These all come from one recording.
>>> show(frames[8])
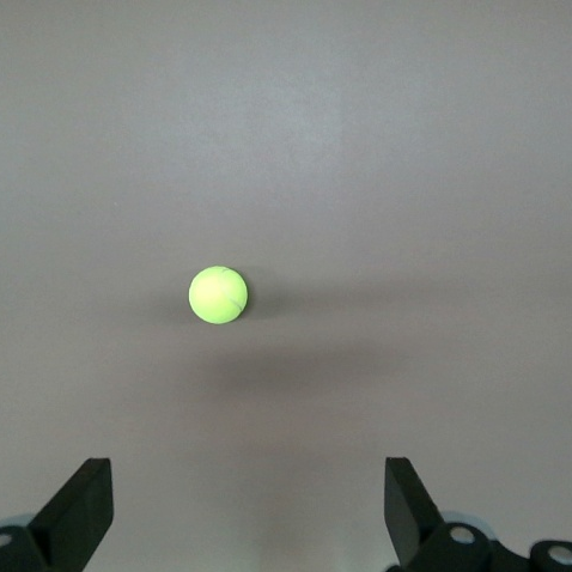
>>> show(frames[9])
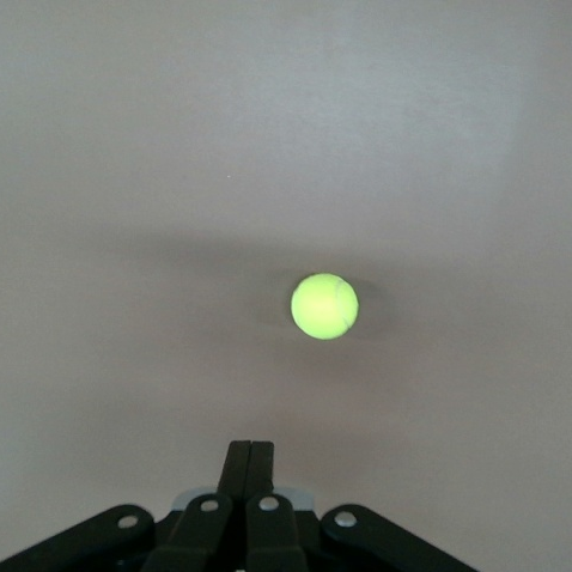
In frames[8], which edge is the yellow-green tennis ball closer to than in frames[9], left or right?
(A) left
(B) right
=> (A) left
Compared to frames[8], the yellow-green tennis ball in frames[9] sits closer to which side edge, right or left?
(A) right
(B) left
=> (A) right
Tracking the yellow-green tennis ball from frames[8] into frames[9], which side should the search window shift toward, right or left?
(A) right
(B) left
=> (A) right
